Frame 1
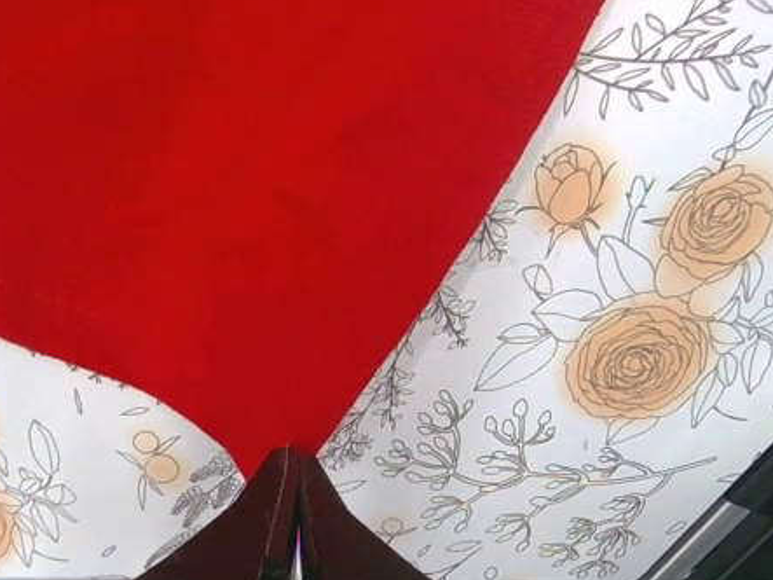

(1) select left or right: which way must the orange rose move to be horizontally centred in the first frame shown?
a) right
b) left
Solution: b)
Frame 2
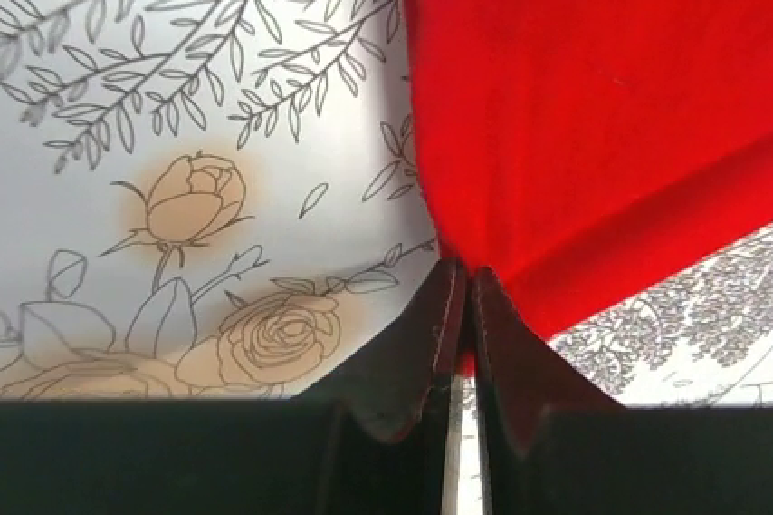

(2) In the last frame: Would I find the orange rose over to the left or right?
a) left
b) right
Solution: a)
